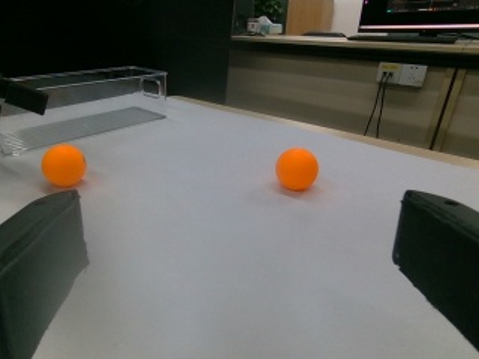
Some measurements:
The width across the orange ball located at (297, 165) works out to 3.8cm.
